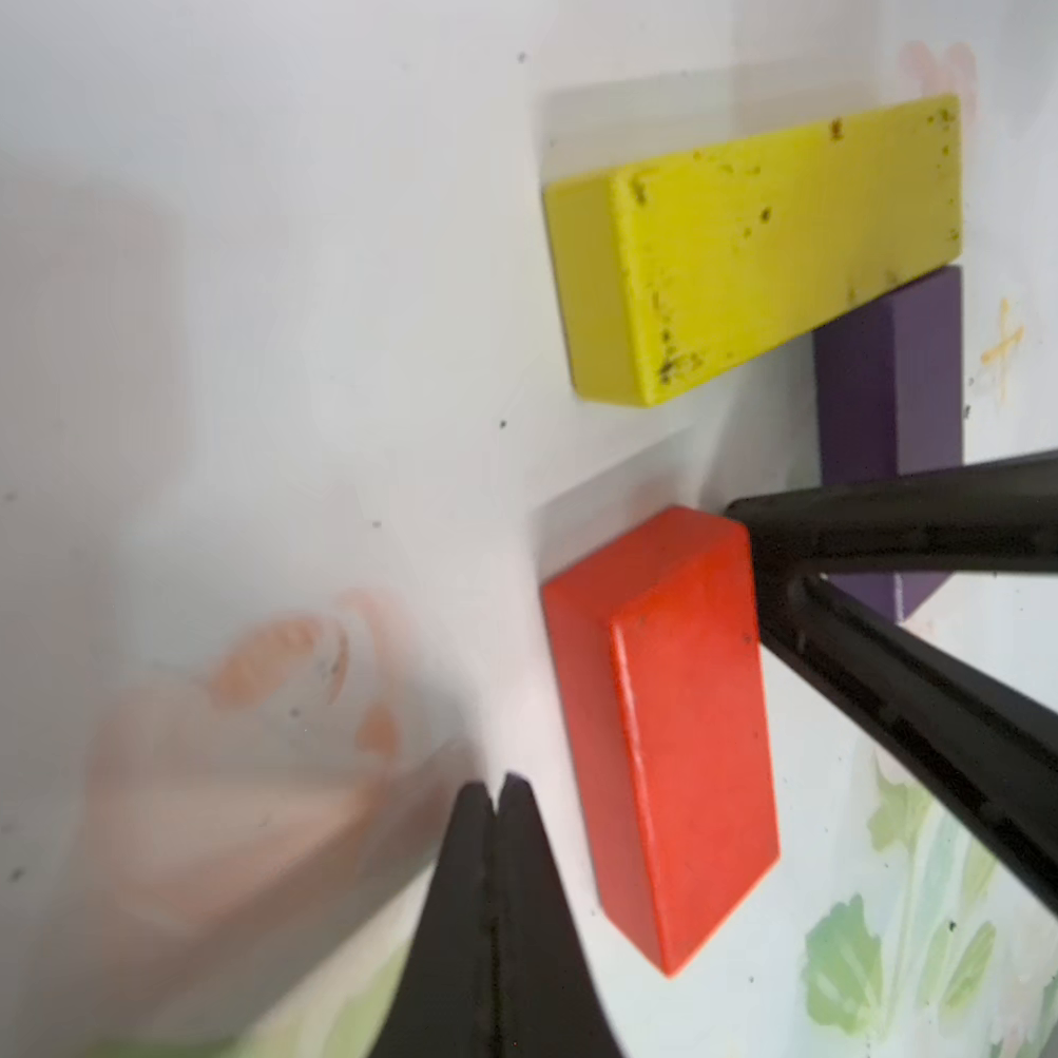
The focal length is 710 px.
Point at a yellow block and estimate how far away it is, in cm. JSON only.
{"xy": [717, 247], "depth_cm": 9.5}
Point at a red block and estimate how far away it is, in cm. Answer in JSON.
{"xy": [654, 608], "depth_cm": 9.5}
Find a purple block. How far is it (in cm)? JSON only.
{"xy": [886, 352], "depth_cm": 12.5}
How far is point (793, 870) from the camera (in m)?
0.154
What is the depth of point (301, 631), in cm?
8.4
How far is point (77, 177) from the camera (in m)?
0.066
